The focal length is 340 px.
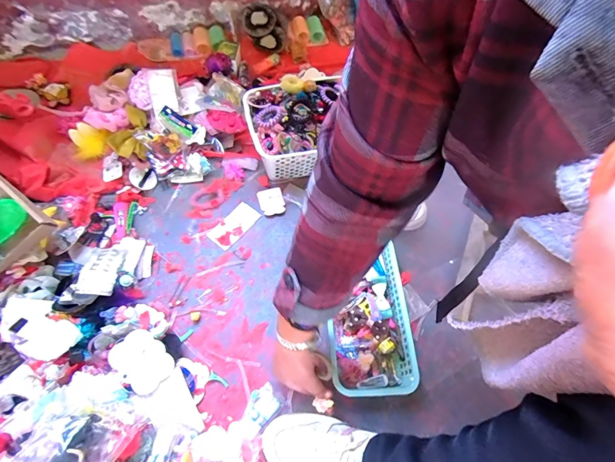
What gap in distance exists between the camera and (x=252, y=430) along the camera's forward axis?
0.475m

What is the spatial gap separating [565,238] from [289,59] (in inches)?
37.08

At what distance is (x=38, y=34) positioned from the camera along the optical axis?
2.818ft

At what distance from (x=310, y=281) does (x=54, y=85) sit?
83.9 cm

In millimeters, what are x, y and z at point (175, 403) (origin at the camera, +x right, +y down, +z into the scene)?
(-191, 249, 490)

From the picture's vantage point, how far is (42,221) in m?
0.524

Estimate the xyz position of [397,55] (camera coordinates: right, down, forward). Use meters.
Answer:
(0.050, -0.099, 0.191)

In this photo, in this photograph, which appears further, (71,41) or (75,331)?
(71,41)

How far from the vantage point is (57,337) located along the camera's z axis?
0.505 meters

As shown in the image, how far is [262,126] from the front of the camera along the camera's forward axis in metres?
0.670

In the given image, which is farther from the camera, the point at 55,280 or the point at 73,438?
the point at 55,280

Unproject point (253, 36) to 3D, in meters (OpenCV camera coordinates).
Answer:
(-0.154, -0.558, 0.976)

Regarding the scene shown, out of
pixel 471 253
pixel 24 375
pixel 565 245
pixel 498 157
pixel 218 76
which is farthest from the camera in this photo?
pixel 218 76

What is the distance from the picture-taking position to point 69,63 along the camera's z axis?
0.874m

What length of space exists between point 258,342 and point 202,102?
0.529m

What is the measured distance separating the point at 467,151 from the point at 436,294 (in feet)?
1.563

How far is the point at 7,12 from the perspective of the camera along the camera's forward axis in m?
0.800

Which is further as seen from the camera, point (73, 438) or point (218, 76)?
point (218, 76)

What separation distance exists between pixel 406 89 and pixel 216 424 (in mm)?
499

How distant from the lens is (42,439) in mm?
416

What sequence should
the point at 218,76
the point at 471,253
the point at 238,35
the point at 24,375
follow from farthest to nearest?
the point at 238,35, the point at 218,76, the point at 471,253, the point at 24,375

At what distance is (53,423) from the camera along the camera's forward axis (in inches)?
16.62

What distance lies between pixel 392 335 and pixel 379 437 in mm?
166
